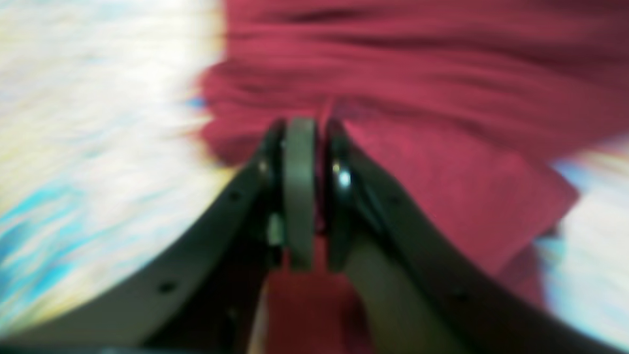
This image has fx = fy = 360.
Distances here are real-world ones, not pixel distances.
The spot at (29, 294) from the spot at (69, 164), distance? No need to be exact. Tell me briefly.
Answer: Just about 10 cm.
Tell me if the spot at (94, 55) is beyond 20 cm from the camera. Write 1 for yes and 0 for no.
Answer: 1
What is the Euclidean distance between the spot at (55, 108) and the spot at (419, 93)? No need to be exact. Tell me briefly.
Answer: Around 30 cm.
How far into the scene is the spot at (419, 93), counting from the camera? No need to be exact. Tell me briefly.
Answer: Approximately 21 cm.
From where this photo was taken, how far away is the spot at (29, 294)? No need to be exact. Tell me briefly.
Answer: Looks like 26 cm.
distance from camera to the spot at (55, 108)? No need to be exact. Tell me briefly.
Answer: Looks like 31 cm.
